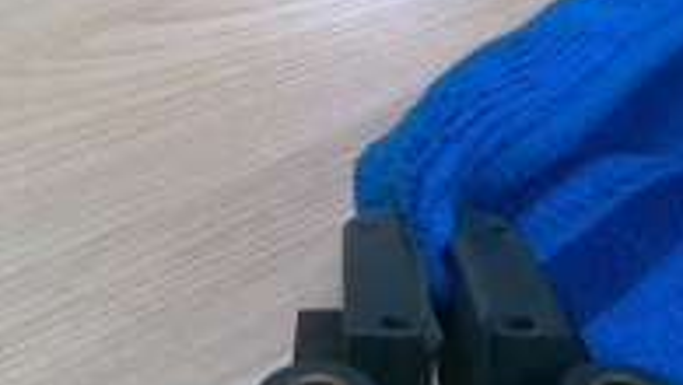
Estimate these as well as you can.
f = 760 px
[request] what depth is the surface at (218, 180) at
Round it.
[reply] 18 centimetres
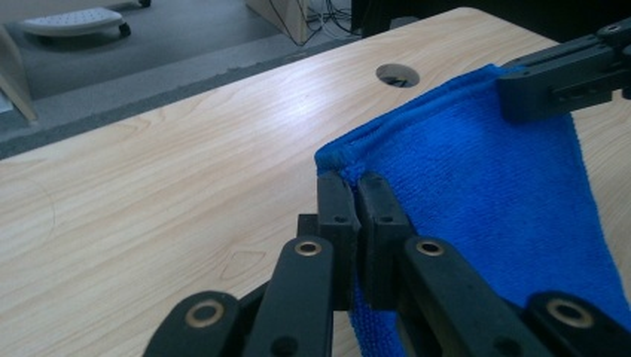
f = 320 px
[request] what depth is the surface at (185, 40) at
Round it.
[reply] 154 centimetres
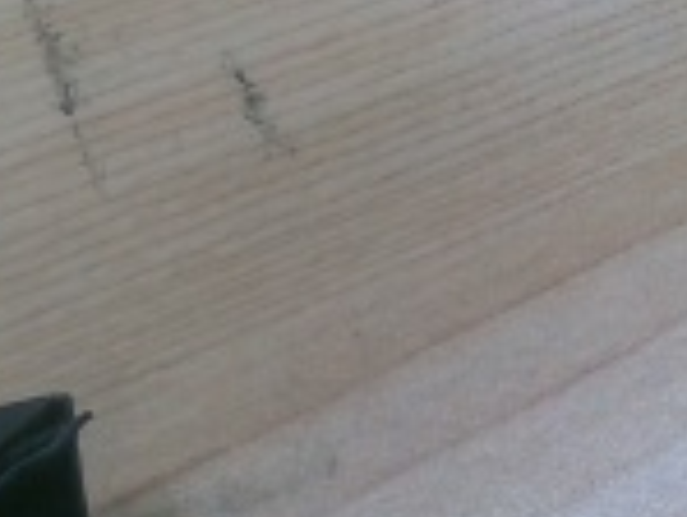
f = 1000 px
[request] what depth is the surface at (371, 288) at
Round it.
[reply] 11 centimetres
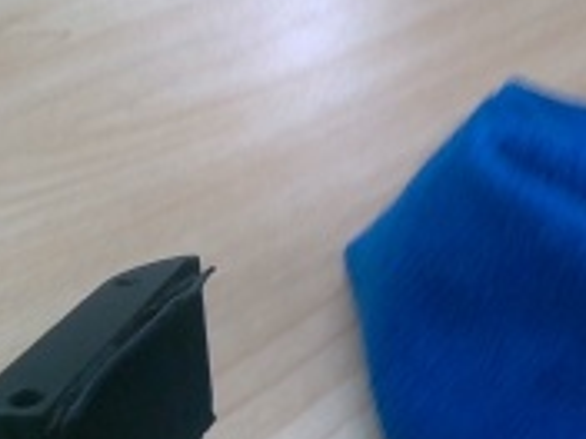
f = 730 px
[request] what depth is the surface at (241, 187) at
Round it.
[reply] 22 centimetres
